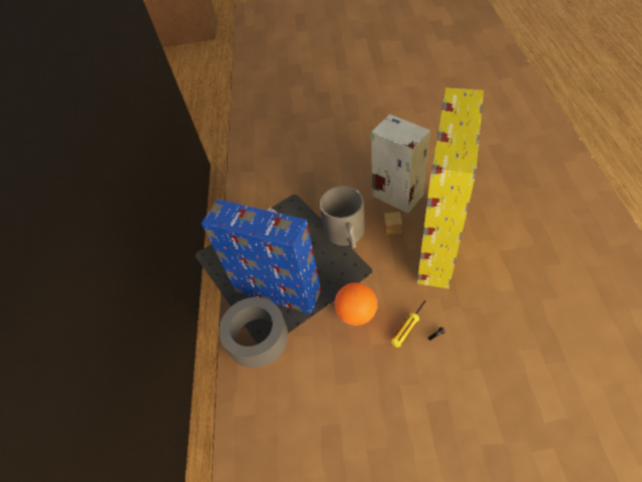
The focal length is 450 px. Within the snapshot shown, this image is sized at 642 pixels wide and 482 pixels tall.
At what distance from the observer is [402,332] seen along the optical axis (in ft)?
2.570

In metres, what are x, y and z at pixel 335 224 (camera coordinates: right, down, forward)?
(0.028, -0.032, 0.878)

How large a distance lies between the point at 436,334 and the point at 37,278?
728mm

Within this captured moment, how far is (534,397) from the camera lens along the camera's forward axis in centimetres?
71.7

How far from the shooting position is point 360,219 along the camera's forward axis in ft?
2.923

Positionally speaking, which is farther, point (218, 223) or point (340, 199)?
point (340, 199)

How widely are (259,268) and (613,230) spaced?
2.257 ft

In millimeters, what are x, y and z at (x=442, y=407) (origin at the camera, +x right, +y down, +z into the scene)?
(194, 264, 722)

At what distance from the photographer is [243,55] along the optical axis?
4.607 ft

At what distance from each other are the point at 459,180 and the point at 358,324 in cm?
31.5

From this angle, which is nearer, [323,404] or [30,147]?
[323,404]

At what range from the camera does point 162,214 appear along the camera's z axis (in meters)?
1.490

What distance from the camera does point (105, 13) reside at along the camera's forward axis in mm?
1273

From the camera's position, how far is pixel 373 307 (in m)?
0.787

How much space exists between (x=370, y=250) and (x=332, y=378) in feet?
0.891

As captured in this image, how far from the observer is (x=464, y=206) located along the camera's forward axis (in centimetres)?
66.2

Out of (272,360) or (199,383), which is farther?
(199,383)

